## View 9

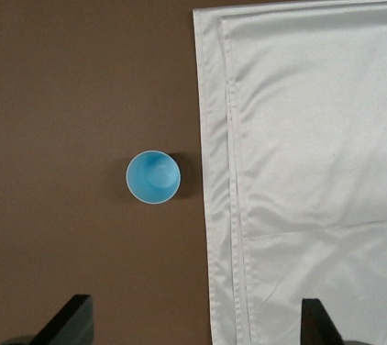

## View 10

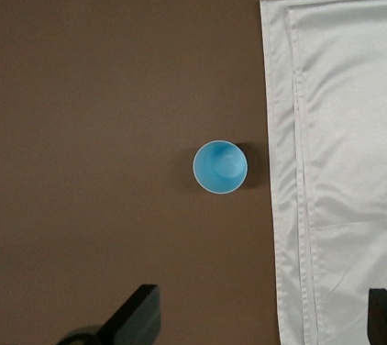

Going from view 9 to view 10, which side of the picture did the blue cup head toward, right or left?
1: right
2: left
1
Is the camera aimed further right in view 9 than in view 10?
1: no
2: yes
2
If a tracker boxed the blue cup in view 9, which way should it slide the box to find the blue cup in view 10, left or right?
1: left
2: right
2
